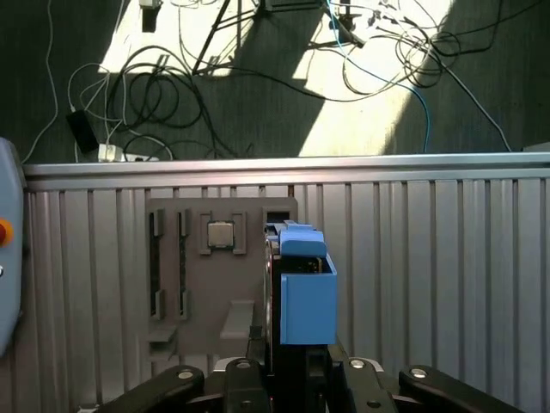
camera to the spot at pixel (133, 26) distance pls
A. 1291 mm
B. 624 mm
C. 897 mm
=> A
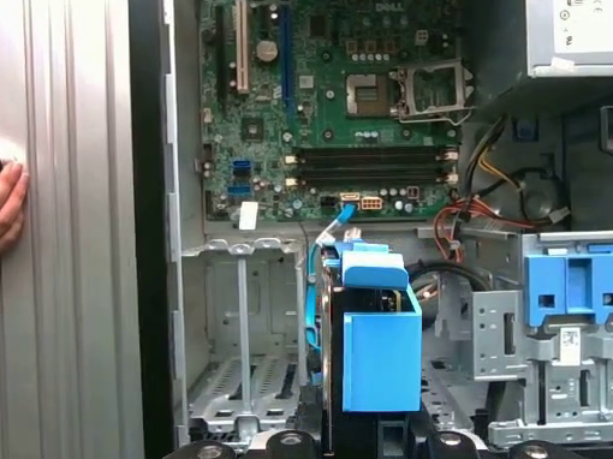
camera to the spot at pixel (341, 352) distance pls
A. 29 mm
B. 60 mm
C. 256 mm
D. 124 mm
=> D
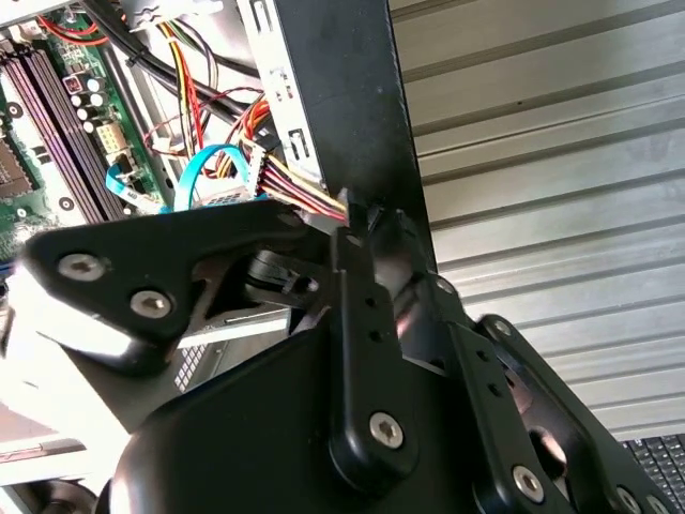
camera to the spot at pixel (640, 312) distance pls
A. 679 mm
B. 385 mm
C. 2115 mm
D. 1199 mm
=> B
